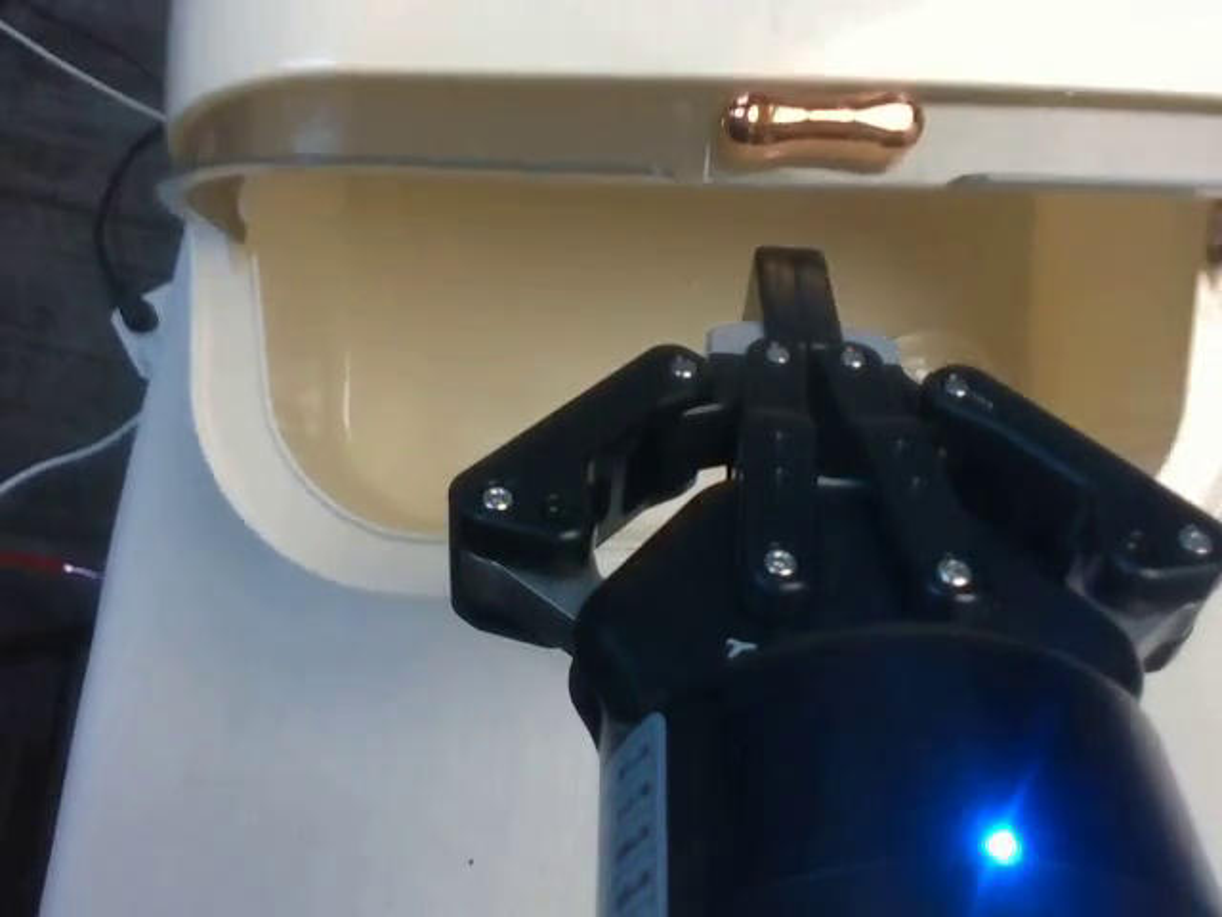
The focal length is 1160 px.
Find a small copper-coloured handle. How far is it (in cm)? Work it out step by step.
Position in the image: (863, 132)
Endpoints: (724, 131), (921, 131)
Apparent size = 921 − 724 = 197 px
True size ≈ 4.4 cm
Distance from the camera = focal length × true size ÷ apparent size = 1160 × 4.4 ÷ 197 = 25.9 cm
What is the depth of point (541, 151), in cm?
26.3
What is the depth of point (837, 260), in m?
0.524
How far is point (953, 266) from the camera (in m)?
0.525
